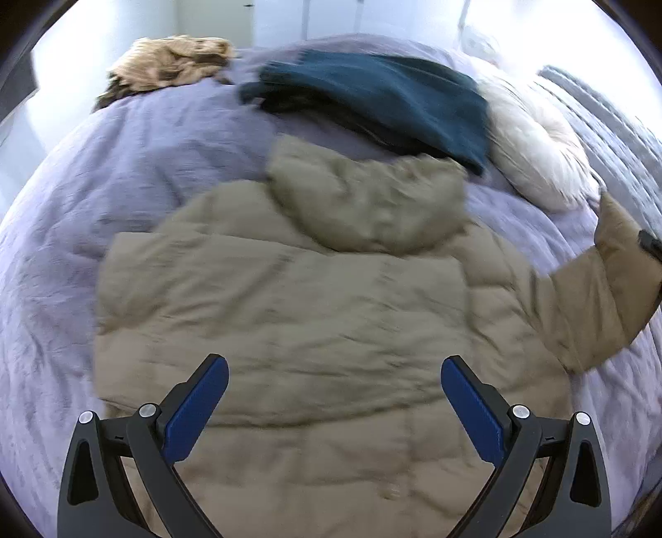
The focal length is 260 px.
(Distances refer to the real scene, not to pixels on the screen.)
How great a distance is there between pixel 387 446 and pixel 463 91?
1.782ft

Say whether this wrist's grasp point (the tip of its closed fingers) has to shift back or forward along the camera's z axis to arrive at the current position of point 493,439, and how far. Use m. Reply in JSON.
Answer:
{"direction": "back", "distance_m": 0.075}

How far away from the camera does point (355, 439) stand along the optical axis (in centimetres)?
17.3

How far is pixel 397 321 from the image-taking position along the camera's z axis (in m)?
0.207

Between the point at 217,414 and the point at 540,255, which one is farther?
the point at 540,255

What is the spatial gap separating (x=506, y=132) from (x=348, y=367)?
0.496 meters

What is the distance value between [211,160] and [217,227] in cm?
11.2

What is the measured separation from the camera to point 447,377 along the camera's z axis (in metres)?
0.098

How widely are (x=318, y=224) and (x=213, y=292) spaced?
0.118 metres

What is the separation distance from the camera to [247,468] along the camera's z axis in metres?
0.146

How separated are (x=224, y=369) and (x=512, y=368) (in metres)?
0.268

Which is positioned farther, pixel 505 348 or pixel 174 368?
pixel 505 348

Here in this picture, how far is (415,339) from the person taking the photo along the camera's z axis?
0.666 ft

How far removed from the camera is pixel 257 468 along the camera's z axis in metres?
0.148

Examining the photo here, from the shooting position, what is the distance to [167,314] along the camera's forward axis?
0.179 metres

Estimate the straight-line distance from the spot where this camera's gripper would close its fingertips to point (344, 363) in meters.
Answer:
0.065

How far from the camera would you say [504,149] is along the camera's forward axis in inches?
13.97

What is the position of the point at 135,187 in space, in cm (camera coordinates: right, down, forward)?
(-23.0, -11.0, 21.7)

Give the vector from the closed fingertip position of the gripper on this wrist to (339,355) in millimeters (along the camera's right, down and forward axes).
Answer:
(6, 22, 59)

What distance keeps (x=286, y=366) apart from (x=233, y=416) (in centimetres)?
6.0

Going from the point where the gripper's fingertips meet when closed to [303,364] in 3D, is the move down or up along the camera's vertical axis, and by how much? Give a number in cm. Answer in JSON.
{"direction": "down", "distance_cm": 2.8}

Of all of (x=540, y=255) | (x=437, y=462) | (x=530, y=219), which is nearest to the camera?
(x=437, y=462)

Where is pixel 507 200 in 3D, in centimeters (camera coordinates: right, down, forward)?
(32.5, -15.1, 37.6)

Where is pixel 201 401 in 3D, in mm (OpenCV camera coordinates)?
(-49, 44, 78)

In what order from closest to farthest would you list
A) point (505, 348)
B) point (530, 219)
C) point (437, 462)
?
point (437, 462)
point (505, 348)
point (530, 219)

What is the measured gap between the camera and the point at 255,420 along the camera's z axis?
0.555 feet
